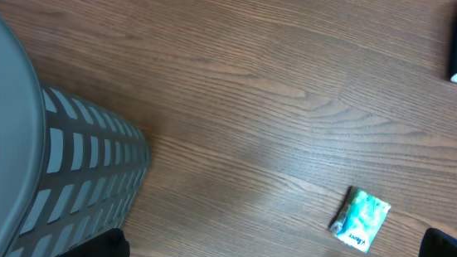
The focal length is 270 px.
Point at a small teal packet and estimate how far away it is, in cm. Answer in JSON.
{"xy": [354, 228], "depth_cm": 35.5}
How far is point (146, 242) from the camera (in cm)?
38.0
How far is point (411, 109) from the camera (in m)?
0.39
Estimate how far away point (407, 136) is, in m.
0.39
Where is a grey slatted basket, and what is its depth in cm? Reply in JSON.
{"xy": [72, 152], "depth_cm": 17.4}
